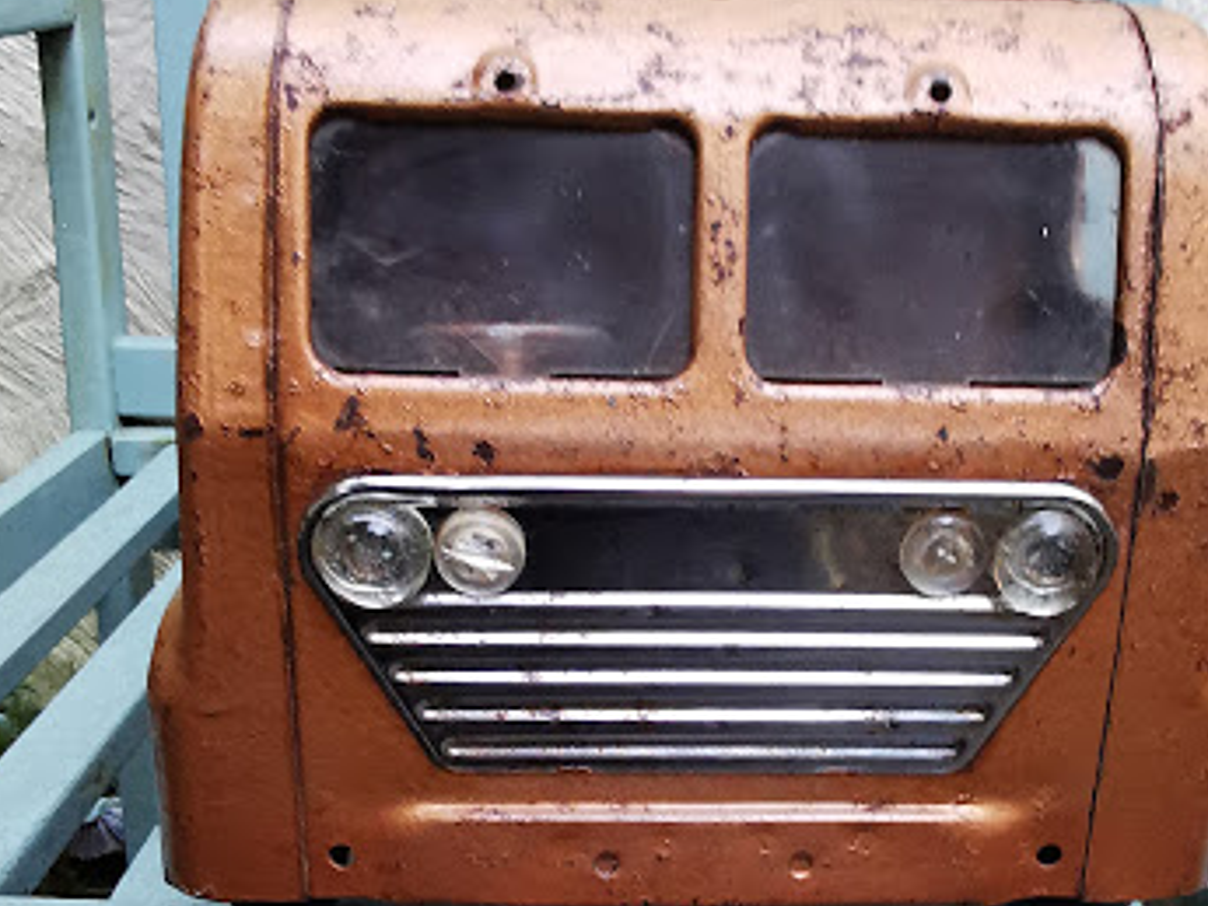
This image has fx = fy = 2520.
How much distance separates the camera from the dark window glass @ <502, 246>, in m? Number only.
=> 0.54
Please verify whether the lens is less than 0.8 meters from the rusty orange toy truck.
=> Yes
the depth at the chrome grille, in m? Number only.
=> 0.55
